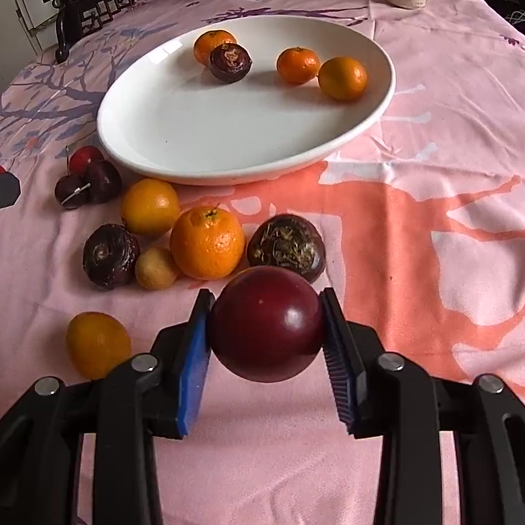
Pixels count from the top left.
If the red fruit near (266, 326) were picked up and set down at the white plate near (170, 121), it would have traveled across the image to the left.
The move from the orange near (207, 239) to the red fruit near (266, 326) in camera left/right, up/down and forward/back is 3.0 centimetres to the right, 2.0 centimetres down and 7.2 centimetres back.
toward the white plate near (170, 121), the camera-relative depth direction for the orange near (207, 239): farther
